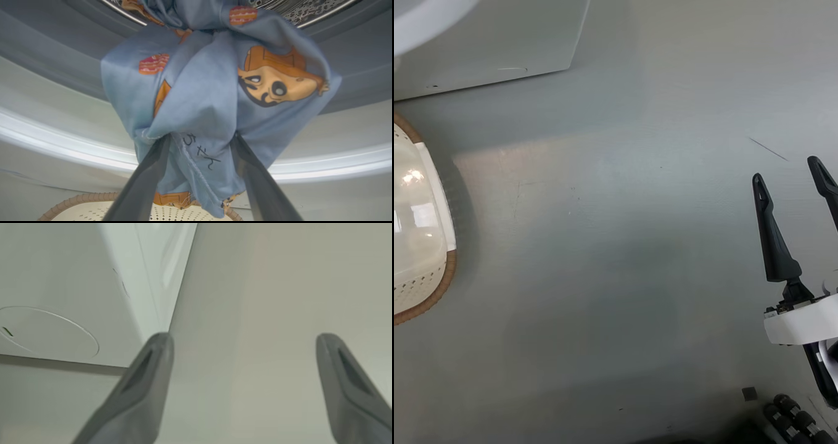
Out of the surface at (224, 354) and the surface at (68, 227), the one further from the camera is the surface at (224, 354).
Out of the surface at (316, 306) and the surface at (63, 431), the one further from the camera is the surface at (316, 306).
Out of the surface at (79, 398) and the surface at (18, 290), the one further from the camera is the surface at (79, 398).
